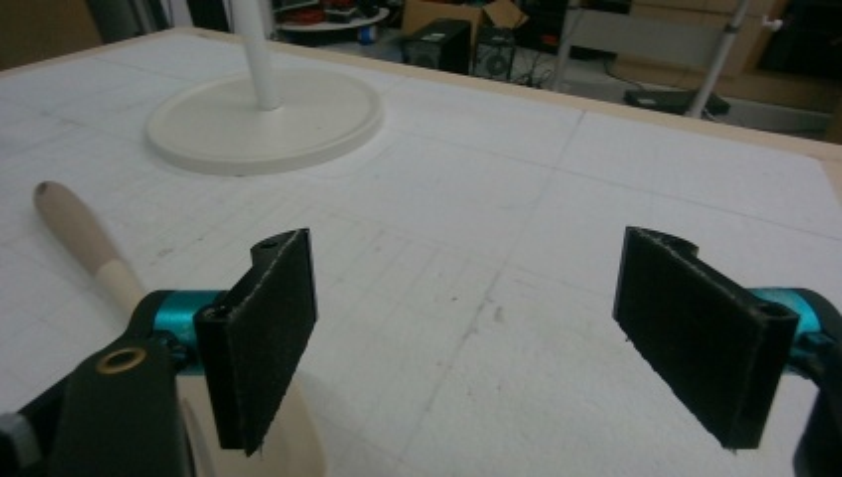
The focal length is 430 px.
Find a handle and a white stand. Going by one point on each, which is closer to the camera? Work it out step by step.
Handle: pixel (68, 217), depth ≈ 26.6 cm
White stand: pixel (279, 122), depth ≈ 37.5 cm
Comparison: 26.6 < 37.5
Answer: handle
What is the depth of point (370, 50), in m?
2.825
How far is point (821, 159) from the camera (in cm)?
35.9
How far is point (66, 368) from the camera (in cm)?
19.5
